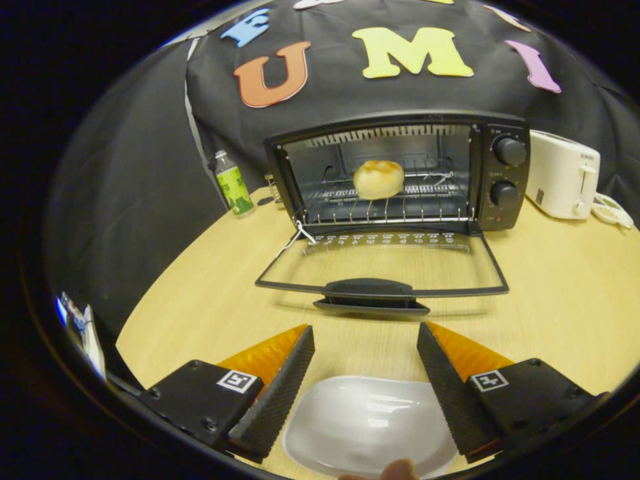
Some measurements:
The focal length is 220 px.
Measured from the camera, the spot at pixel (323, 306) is 0.195 metres away.
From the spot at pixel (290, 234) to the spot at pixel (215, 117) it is 0.703 metres.
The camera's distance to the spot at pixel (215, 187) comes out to 0.820 metres.
